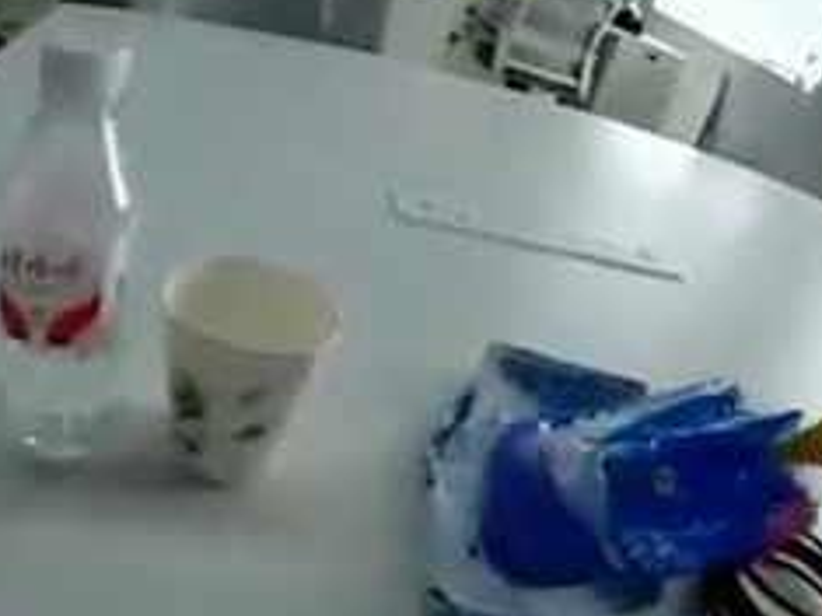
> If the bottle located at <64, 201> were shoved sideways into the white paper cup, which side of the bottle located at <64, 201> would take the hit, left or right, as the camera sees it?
right
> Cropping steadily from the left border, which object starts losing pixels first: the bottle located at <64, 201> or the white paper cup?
the bottle
